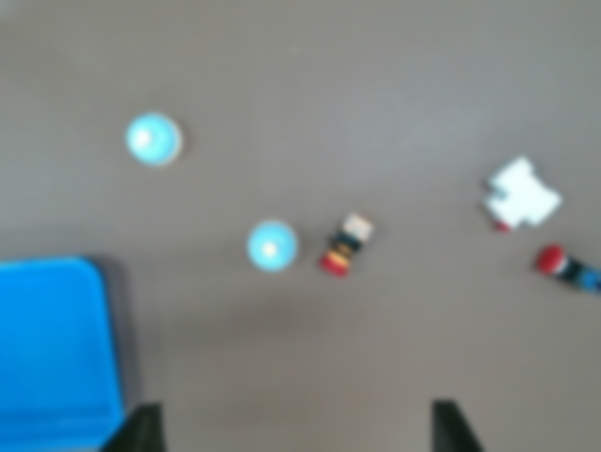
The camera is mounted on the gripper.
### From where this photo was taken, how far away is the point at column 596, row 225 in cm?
The distance from the camera to the point at column 596, row 225 is 56.0 cm.

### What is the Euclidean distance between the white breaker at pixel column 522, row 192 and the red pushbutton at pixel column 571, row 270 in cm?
The vector from the white breaker at pixel column 522, row 192 to the red pushbutton at pixel column 571, row 270 has a length of 11.7 cm.

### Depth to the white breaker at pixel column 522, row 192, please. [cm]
The camera sees the white breaker at pixel column 522, row 192 at a depth of 53.4 cm.

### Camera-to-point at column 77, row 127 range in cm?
Relative to the camera, the point at column 77, row 127 sits at a depth of 61.4 cm.

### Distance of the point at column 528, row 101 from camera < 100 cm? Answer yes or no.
yes

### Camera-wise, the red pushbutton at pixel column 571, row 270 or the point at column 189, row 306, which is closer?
Of the two, the red pushbutton at pixel column 571, row 270 and the point at column 189, row 306, the one nearest the camera is the red pushbutton at pixel column 571, row 270.

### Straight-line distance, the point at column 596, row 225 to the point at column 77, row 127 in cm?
The actual distance between the point at column 596, row 225 and the point at column 77, row 127 is close to 68.3 cm.

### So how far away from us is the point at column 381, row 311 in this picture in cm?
Relative to the camera, the point at column 381, row 311 sits at a depth of 59.8 cm.

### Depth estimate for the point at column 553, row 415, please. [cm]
The distance between the camera and the point at column 553, row 415 comes out to 58.9 cm.

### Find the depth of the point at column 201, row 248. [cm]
As far as I can tell, the point at column 201, row 248 is 61.4 cm from the camera.

